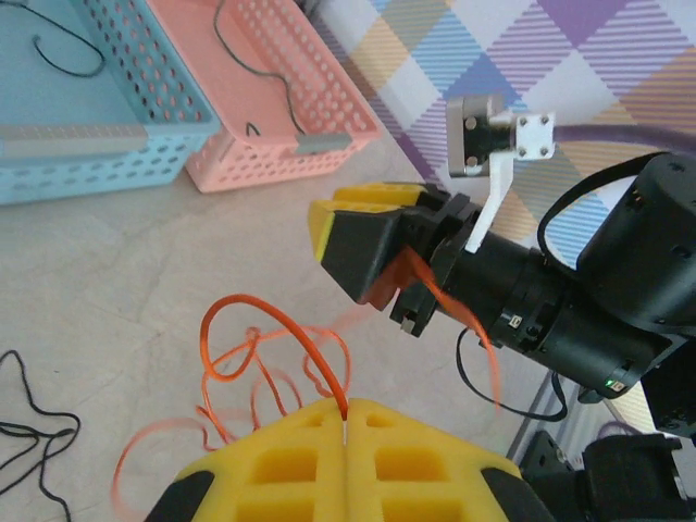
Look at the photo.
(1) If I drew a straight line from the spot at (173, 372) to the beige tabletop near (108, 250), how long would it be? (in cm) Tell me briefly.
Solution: That's roughly 10.1 cm.
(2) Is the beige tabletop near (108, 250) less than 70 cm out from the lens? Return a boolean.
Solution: True
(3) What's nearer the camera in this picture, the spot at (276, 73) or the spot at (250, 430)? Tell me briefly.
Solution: Closer: the spot at (250, 430)
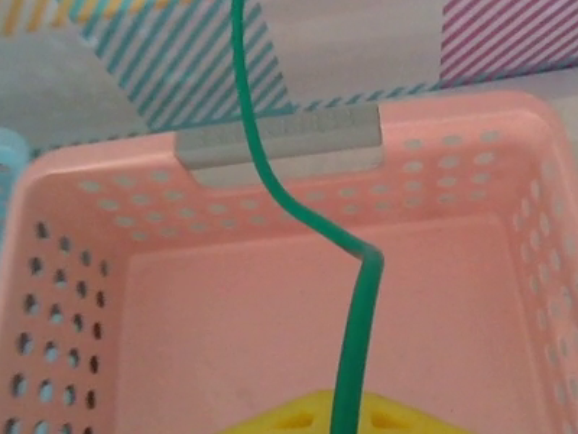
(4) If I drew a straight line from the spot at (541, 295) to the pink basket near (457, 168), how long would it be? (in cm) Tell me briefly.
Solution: That's roughly 6.2 cm.
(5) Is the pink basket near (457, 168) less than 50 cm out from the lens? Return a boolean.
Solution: True
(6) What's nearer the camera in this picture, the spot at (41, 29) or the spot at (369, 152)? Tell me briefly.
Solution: Closer: the spot at (369, 152)
